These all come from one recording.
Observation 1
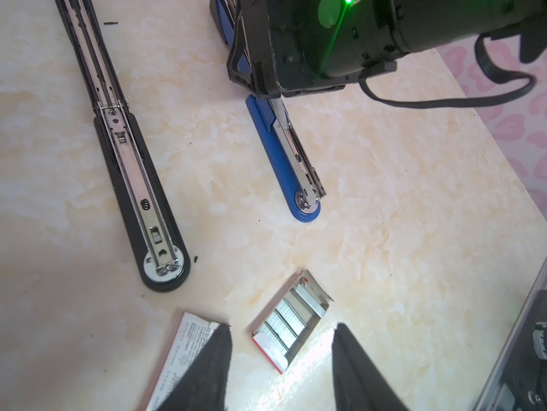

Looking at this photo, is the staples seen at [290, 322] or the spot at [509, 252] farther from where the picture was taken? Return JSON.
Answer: {"value": "spot at [509, 252]"}
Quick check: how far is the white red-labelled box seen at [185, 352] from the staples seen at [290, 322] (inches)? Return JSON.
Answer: {"value_in": 3.6}
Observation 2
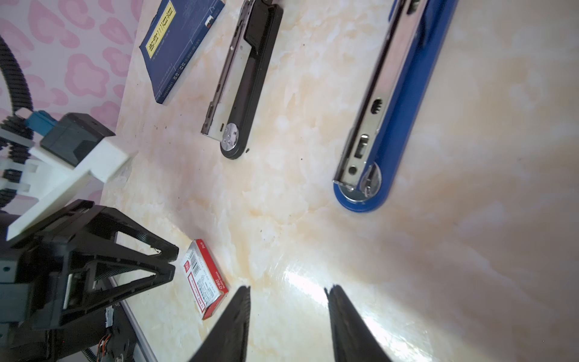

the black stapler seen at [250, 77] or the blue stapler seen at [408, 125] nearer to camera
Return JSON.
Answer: {"value": "blue stapler"}
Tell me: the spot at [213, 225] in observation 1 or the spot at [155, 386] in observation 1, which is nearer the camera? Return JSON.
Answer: {"value": "spot at [155, 386] in observation 1"}
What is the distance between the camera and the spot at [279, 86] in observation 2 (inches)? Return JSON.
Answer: {"value_in": 7.8}
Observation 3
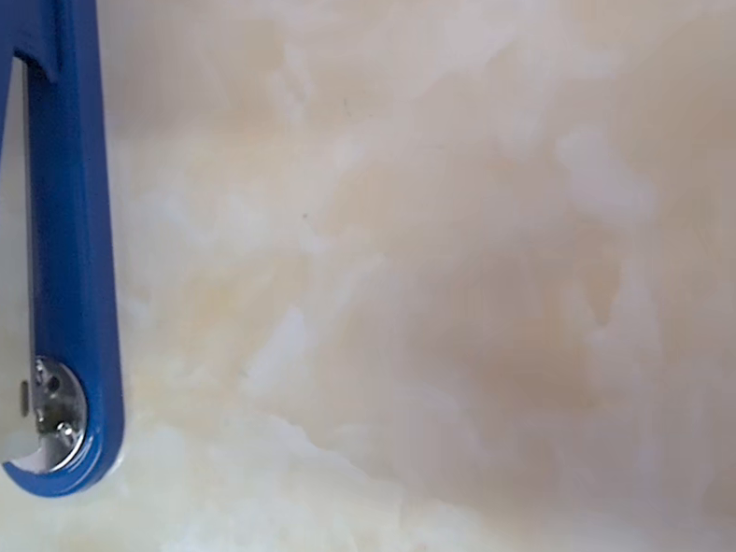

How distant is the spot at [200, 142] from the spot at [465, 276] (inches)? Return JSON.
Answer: {"value_in": 3.1}
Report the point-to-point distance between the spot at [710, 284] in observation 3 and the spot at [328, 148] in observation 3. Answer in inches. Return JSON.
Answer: {"value_in": 3.6}
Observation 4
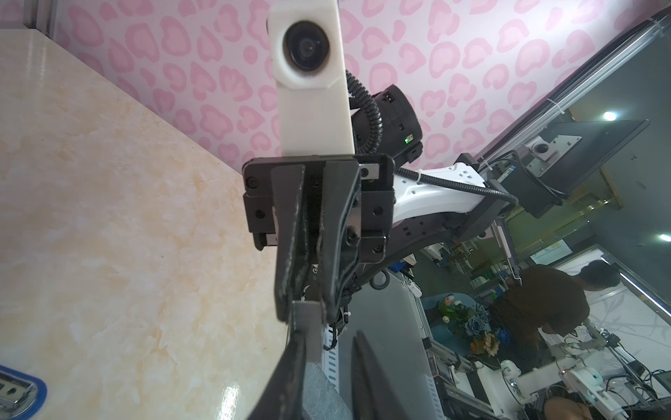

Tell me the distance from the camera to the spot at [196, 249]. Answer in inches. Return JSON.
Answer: {"value_in": 17.3}
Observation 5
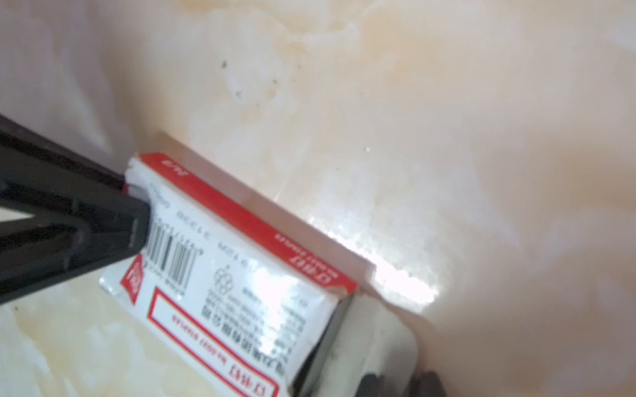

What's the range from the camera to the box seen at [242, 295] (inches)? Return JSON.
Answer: {"value_in": 4.2}
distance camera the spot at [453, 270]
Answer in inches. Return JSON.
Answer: {"value_in": 3.5}
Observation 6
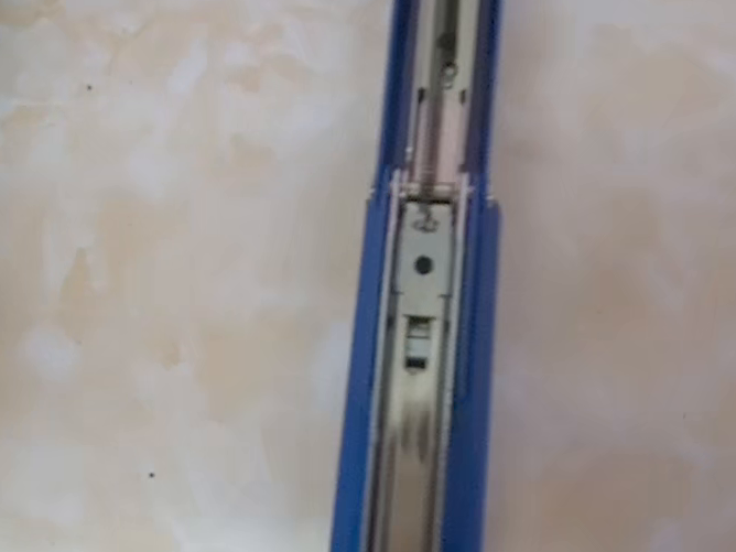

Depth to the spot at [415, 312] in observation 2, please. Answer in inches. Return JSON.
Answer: {"value_in": 4.7}
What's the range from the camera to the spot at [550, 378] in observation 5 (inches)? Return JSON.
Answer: {"value_in": 3.3}
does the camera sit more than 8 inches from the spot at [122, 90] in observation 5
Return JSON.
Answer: {"value": false}
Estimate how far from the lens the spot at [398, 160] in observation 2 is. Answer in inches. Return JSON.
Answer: {"value_in": 5.1}
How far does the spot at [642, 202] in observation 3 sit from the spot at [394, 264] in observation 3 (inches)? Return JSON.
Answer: {"value_in": 2.3}
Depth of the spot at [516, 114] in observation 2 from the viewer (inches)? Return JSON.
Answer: {"value_in": 4.1}
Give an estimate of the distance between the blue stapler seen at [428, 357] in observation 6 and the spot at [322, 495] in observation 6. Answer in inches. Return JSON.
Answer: {"value_in": 1.8}
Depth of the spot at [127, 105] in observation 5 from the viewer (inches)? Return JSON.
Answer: {"value_in": 5.3}
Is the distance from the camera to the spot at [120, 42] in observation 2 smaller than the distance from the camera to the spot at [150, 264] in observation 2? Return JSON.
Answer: {"value": false}
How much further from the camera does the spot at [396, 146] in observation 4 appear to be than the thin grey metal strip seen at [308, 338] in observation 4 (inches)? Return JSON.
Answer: {"value_in": 5.1}
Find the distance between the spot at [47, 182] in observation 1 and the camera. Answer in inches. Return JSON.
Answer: {"value_in": 7.2}
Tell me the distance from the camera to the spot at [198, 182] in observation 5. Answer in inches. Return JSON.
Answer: {"value_in": 4.8}
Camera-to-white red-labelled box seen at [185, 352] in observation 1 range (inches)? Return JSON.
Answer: {"value_in": 6.7}
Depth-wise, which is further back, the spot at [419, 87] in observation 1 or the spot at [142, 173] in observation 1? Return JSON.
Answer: {"value": "spot at [419, 87] in observation 1"}
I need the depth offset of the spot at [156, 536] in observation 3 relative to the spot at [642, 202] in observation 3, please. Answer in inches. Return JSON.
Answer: {"value_in": 1.0}
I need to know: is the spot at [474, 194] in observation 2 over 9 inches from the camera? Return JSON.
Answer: {"value": false}
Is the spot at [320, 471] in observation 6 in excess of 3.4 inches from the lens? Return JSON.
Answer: {"value": true}
